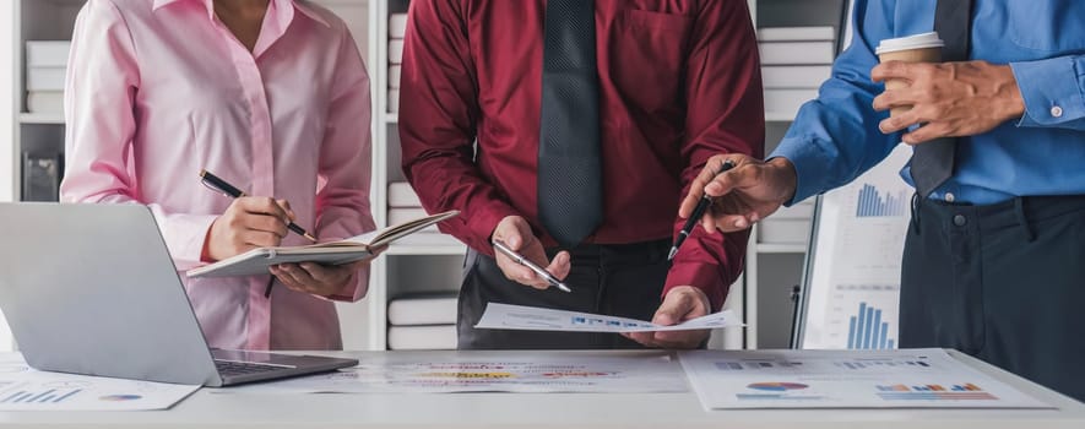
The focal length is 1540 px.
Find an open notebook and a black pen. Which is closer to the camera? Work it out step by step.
Open notebook: pixel (315, 251), depth ≈ 152.5 cm
Black pen: pixel (240, 194), depth ≈ 170.9 cm
Comparison: 152.5 < 170.9
Closer to the camera: open notebook
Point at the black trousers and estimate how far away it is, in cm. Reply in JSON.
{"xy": [591, 294], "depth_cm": 195.4}
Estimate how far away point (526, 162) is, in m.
1.995
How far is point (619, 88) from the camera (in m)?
1.990
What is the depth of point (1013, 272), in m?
1.720
